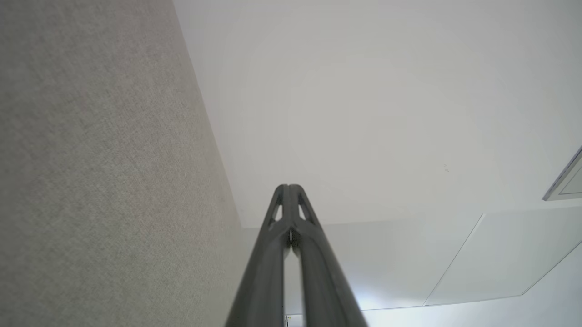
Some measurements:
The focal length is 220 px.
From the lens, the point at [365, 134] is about 24.3 inches away.
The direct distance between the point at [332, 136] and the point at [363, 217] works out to 15.4 inches.
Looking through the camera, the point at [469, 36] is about 17.8 inches away.
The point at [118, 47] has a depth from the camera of 7.5 inches.
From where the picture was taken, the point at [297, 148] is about 25.8 inches away.
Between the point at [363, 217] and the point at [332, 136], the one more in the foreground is the point at [332, 136].
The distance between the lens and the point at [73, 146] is 5.6 inches.
